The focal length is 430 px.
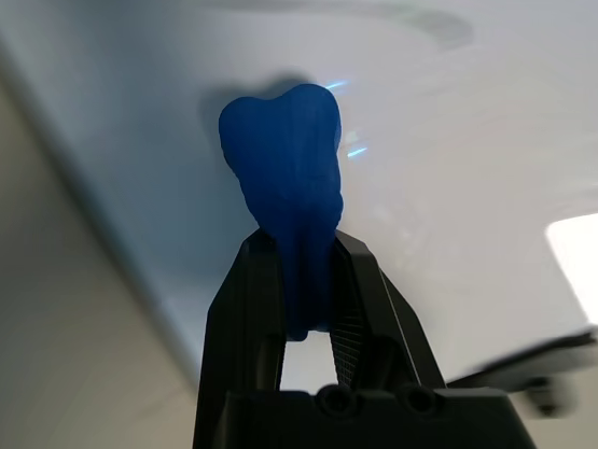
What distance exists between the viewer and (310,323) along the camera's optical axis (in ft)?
0.41

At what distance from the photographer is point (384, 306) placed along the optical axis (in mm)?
99

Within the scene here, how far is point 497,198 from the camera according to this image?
16.8 centimetres

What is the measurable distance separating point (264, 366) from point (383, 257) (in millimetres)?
104

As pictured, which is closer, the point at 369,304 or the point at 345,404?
the point at 345,404

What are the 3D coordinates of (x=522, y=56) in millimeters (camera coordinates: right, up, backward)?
(79, 59, -148)

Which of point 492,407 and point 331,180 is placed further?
point 331,180

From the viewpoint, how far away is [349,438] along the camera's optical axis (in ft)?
0.20

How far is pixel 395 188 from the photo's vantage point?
0.543 feet

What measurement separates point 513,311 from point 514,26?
0.390 feet

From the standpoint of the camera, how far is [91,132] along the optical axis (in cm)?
15.6

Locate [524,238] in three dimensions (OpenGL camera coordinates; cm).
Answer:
(9.3, -0.6, -17.6)

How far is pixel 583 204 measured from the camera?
0.17 meters

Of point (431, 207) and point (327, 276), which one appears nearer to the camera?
point (327, 276)

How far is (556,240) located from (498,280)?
2.8 centimetres

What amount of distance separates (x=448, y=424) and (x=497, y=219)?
12.6 cm

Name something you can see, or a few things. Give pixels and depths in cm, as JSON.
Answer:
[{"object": "eraser", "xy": [282, 172], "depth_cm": 12.3}]

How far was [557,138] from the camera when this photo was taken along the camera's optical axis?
6.26 inches
